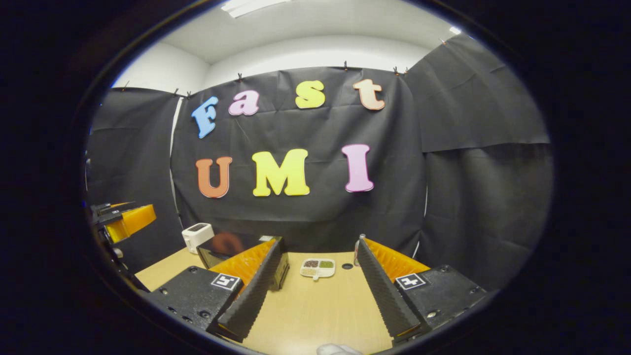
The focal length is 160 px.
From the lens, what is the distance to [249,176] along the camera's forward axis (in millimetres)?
878

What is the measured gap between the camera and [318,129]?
2.810ft

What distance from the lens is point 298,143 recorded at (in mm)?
866

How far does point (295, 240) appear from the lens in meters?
0.876

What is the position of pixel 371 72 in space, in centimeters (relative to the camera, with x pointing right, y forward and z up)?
(38.8, 79.9, 86.4)

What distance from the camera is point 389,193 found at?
0.813 metres

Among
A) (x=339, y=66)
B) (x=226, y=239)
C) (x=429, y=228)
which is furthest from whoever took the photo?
(x=339, y=66)

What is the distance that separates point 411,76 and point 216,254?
5.050 ft

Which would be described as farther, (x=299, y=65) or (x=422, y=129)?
(x=299, y=65)

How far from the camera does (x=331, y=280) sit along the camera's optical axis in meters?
0.517

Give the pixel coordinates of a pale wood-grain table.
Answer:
(315, 310)

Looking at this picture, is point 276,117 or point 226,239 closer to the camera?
point 226,239

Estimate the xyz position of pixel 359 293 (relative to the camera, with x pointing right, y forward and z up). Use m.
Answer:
(0.156, 0.415, -0.468)

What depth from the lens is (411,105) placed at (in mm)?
762

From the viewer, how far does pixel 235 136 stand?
2.882 ft

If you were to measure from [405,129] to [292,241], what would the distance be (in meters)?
1.024

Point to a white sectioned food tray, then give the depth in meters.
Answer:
(318, 267), 0.610 meters

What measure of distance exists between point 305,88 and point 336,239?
108.1 centimetres

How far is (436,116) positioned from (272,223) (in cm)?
117.6
